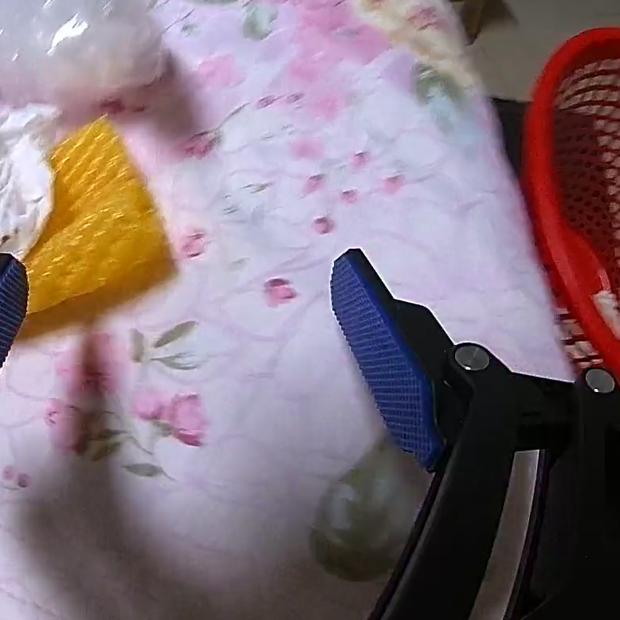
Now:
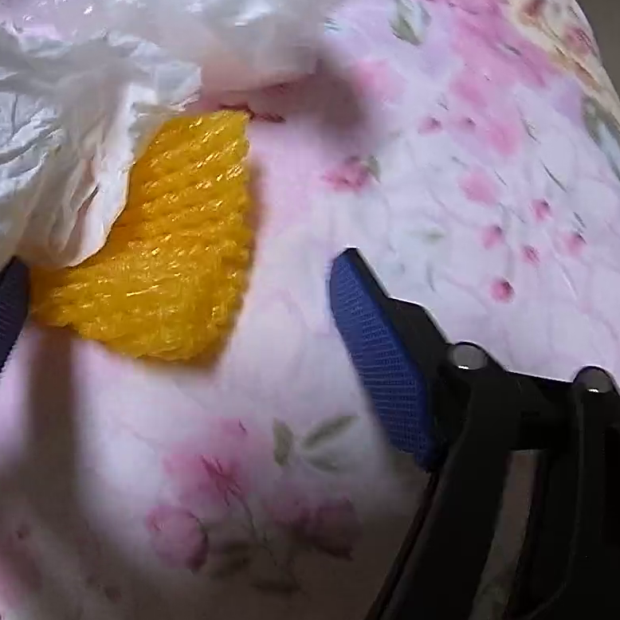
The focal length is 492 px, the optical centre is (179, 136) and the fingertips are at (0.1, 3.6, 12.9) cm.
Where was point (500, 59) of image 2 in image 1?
[334, 42]
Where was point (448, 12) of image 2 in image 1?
[293, 9]
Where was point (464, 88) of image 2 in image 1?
[297, 70]
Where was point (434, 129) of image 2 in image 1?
[268, 104]
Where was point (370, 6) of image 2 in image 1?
[226, 12]
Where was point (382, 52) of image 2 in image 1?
[228, 48]
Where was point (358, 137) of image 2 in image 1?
[204, 117]
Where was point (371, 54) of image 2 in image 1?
[219, 51]
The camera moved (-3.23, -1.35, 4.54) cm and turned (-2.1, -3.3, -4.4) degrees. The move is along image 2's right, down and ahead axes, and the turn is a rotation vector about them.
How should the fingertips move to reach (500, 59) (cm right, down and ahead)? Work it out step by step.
In image 1: (334, 42)
Lens distortion: too large to triangulate
Depth ≈ 14.1 cm
Right of the camera ≈ 11.0 cm
Down from the camera ≈ -2.6 cm
From the fingertips = (right, down, depth) − fingertips = (11.0, -2.6, 14.1) − (0.1, 3.6, 12.9) = (10.9, -6.2, 1.2) cm
Would the fingertips close on that exact spot? no
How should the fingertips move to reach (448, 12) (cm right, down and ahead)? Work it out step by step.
In image 1: (293, 9)
Lens distortion: too large to triangulate
Depth ≈ 15.8 cm
Right of the camera ≈ 9.9 cm
Down from the camera ≈ -4.6 cm
From the fingertips = (right, down, depth) − fingertips = (9.9, -4.6, 15.8) − (0.1, 3.6, 12.9) = (9.8, -8.2, 2.9) cm
Would the fingertips close on that exact spot? no
